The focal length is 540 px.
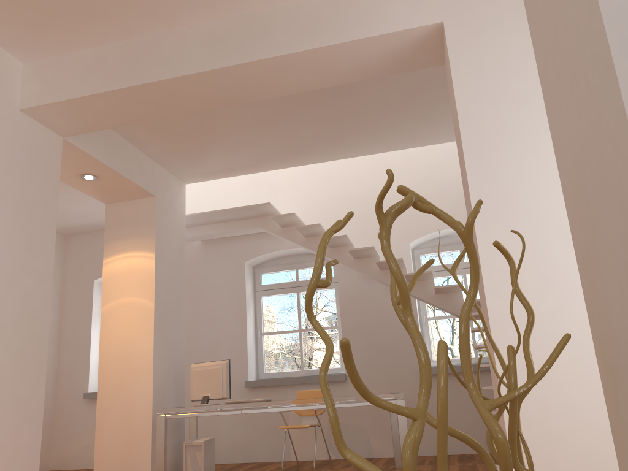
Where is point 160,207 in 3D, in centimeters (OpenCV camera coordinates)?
(-171, -31, 607)

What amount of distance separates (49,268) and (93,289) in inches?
163

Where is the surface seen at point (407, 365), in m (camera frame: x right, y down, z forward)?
(1.16, 1.61, 6.75)

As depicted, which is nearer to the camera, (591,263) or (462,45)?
(591,263)

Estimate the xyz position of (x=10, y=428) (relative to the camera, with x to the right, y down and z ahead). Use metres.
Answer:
(-2.04, 1.30, 3.66)

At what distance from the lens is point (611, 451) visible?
2621mm

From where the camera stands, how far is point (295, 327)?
30.8ft

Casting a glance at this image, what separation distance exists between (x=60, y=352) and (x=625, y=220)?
28.1ft

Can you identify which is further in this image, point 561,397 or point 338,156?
point 338,156

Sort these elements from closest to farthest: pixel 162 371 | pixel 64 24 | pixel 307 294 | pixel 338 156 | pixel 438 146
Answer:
1. pixel 307 294
2. pixel 64 24
3. pixel 162 371
4. pixel 338 156
5. pixel 438 146

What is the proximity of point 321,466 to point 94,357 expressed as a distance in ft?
12.6

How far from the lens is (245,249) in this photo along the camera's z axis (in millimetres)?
7691

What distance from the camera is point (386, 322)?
6.95 metres

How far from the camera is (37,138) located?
4.27m

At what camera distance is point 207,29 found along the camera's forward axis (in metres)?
3.87

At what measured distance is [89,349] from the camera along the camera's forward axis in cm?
788

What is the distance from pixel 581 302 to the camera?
2.82 m

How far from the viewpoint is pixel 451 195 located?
23.5ft

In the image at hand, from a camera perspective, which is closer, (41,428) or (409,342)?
(41,428)

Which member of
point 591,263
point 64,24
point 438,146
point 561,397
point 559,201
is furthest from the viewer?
point 438,146

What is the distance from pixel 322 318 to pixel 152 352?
4185mm

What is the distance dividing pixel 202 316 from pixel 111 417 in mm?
2282

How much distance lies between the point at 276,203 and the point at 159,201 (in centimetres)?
206
